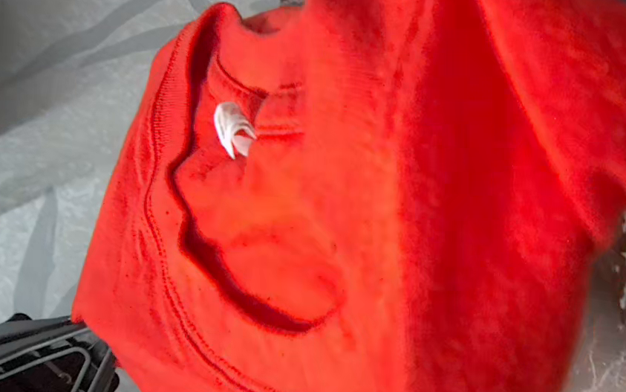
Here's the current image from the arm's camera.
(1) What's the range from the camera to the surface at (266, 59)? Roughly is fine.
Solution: Around 190 mm.
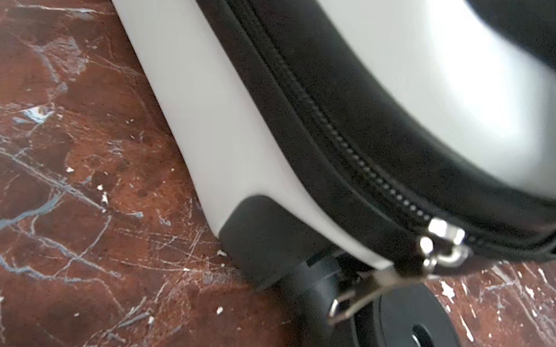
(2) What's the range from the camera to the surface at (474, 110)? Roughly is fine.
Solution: Around 72 mm.
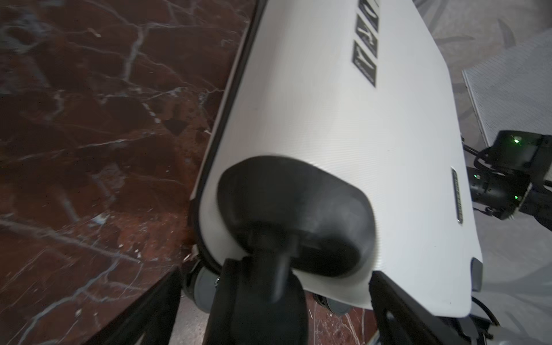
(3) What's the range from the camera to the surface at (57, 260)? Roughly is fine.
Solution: Around 179 mm.
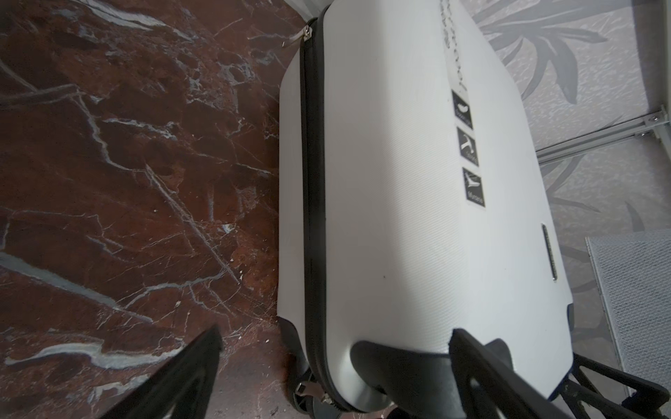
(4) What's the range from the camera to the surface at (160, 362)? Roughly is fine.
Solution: Around 203 mm.
